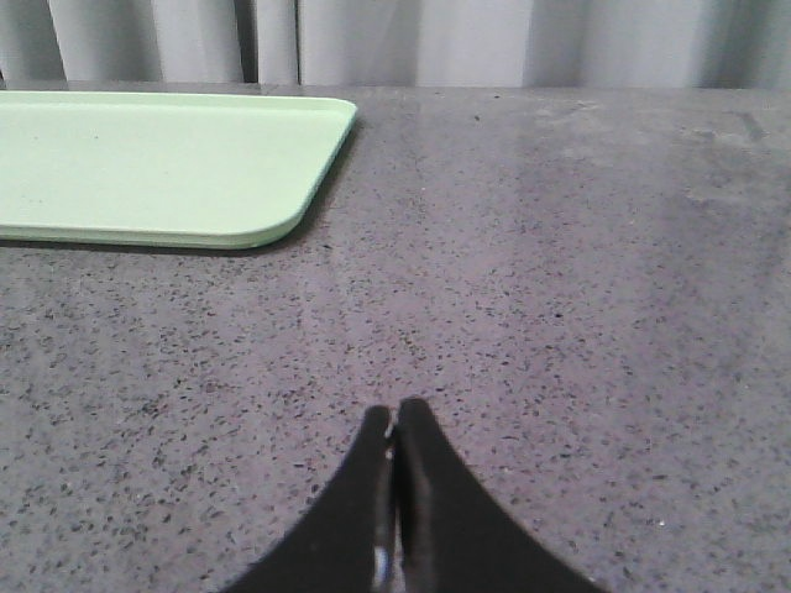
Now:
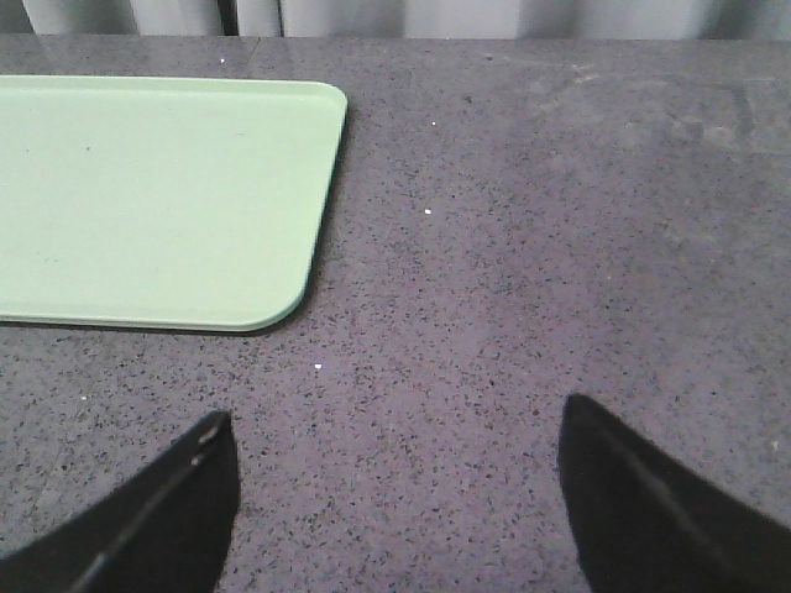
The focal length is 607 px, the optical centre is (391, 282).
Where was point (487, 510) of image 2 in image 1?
[504, 391]
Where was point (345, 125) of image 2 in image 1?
[354, 127]
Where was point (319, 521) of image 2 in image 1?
[296, 397]
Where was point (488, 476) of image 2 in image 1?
[504, 363]
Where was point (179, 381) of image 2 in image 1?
[150, 286]
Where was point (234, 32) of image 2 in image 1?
[253, 82]
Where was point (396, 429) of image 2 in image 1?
[394, 325]
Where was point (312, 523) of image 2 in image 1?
[286, 398]
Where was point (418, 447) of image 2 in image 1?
[420, 340]
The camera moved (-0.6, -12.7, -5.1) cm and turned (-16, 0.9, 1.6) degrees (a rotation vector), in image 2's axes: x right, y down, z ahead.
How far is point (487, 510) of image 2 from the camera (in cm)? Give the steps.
In image 1: (504, 391)
Lens distortion: small
With the camera's turn undone = (504, 391) rotated by (16, -0.9, -1.6) degrees = (494, 217)
Parallax in y = 217 - 510 = -293 px
Pixels from centre = 217 - 282 = -65 px
Depth = (focal length * move down - pixels from centre * move ahead) / parallax = (607 * (-12.7) - (-65) * (-5.1)) / (-293) = (-7708.9 - 331.5) / (-293) = -8040.4 / (-293) = 27.4 cm
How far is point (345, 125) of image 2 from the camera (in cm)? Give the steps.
In image 1: (354, 127)
Lens distortion: small
With the camera's turn undone = (354, 127) rotated by (16, -0.9, -1.6) degrees = (332, -72)
Parallax in y = -72 - 125 = -197 px
Pixels from centre = -72 - 282 = -354 px
Depth = (focal length * move down - pixels from centre * move ahead) / parallax = (607 * (-12.7) - (-354) * (-5.1)) / (-197) = (-7708.9 - 1805.4) / (-197) = -9514.3 / (-197) = 48.3 cm
